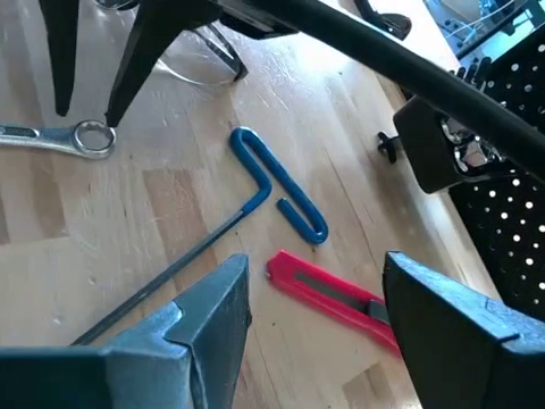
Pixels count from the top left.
The spot at pixel 514,77 is at a depth of 35.3 cm.
Relative to the camera, the spot at pixel 475,209 sits at a depth of 39.3 cm.
The direct distance between the spot at pixel 16,165 and the spot at pixel 475,209 works out to 40.7 cm.
Depth-wise, of the spot at pixel 19,285 and the spot at pixel 177,335, the nearer is the spot at pixel 177,335.
Comparing the spot at pixel 354,283 with the spot at pixel 16,165, the nearer to the camera is the spot at pixel 16,165.
The direct distance between the spot at pixel 19,285 and the spot at pixel 514,77 works out to 42.9 cm.
The distance between the lens and the spot at pixel 19,199 is 17.3 cm.
